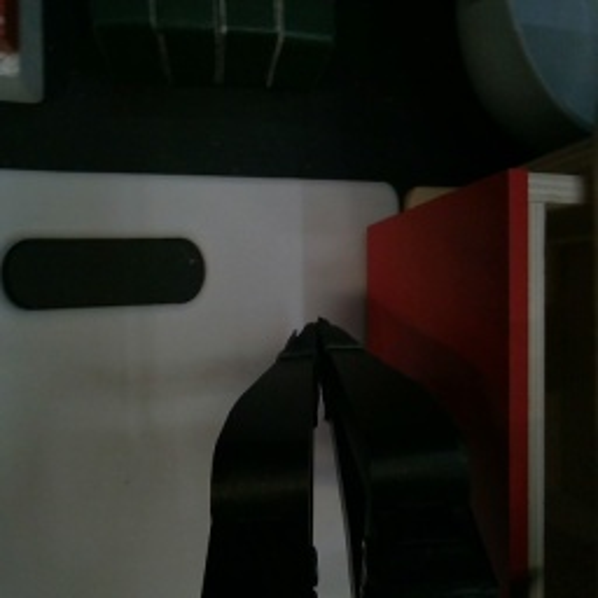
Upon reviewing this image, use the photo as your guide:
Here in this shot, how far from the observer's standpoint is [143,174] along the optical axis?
0.176 m

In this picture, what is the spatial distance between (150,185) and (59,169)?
0.040 metres

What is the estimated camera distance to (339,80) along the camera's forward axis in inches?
7.90

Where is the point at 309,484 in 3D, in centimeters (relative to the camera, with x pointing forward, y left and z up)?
(7.1, -0.2, -2.7)

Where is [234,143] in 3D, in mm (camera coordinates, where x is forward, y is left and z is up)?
(187, 32, 60)

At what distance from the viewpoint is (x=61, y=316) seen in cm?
16.7

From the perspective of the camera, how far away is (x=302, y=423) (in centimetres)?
7.9

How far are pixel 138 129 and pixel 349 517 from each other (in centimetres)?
15.9

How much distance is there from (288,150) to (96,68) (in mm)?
96

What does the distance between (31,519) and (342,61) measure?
229 millimetres

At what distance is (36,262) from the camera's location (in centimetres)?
16.4

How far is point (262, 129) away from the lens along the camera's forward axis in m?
0.190

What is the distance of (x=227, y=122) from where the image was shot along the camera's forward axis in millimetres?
186

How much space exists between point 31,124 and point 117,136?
0.120 feet

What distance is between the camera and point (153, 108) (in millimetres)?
177

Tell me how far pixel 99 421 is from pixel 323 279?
12.2 centimetres

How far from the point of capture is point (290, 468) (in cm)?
7.1

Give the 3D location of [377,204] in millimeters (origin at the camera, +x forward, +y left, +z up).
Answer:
(205, -45, 40)
